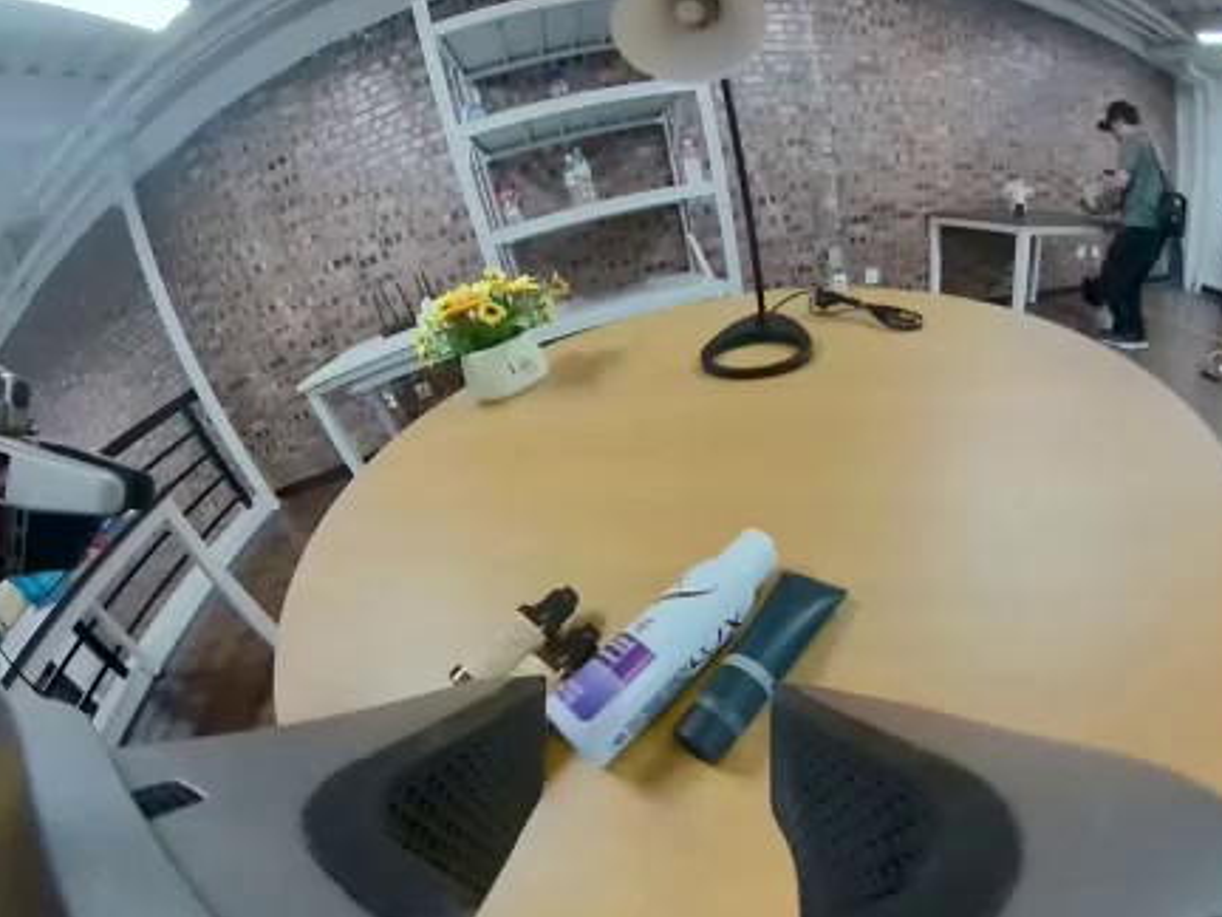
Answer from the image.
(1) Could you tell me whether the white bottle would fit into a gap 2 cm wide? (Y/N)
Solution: N
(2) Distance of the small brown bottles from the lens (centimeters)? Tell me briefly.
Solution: Maybe 21.4 cm.
